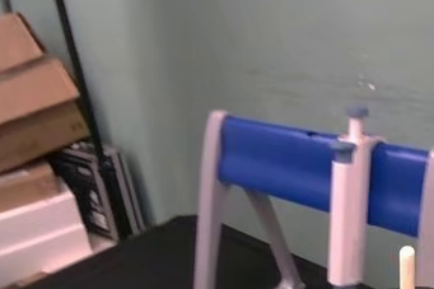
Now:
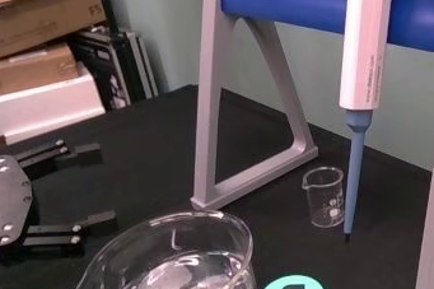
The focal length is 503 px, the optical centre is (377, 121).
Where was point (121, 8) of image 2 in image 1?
[103, 122]
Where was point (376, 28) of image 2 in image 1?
[356, 219]
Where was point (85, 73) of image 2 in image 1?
[65, 189]
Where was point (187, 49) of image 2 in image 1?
[169, 163]
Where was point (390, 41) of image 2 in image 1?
[369, 223]
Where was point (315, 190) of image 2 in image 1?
out of view
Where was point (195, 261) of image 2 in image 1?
out of view
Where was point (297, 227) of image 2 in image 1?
out of view
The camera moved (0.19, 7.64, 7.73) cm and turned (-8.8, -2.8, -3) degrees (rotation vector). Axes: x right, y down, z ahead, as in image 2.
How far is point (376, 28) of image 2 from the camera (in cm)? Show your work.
Same point in image 1: (356, 219)
Lens distortion: small
With the camera's turn undone = (356, 219) rotated by (8.8, 2.8, 3) degrees = (378, 140)
Parallax in y = 140 - 28 = 112 px
Pixels from centre = 140 - 121 = 19 px
Depth = (focal length * move down - pixels from centre * move ahead) / parallax = (503 * 7.64 - 19 * 7.73) / 112 = (3842.92 - 146.87) / 112 = 3696.05 / 112 = 33.0 cm
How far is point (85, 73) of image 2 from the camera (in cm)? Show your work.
Same point in image 1: (65, 189)
Lens distortion: too large to triangulate
Depth ~ 163.8 cm
